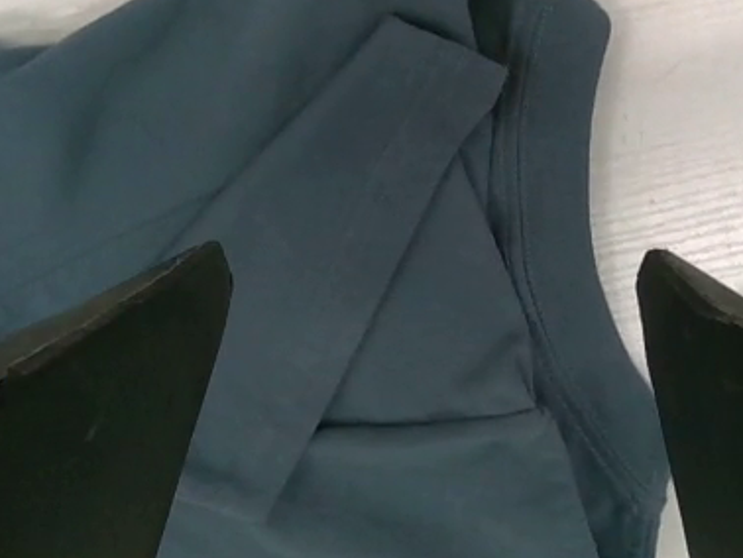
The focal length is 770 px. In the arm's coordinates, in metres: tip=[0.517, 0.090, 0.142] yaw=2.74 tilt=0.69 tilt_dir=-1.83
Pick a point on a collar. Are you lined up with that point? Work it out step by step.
Collar: pixel (553, 173)
Where the gripper would land, going straight down: (488, 163)
Offset right in the image ≈ 0.023 m
Offset up in the image ≈ -0.002 m
Image right, in the arm's axes = (cos(yaw), sin(yaw)) = (cos(2.74), sin(2.74)) = (-0.920, 0.391)
Image up, in the arm's axes = (-sin(yaw), cos(yaw)) = (-0.391, -0.920)
Move = offset right * image right + offset up * image up = 0.023 * (-0.920, 0.391) + (-0.002) * (-0.391, -0.920) = (-0.020, 0.011) m
Target = tip + move = (0.517, 0.090) + (-0.020, 0.011) = (0.497, 0.101) m
Length of the move = sqrt((-0.020)^2 + 0.011^2) = 0.023 m
Lined up (within 0.02 m)? 0.023 >= 0.02, so no
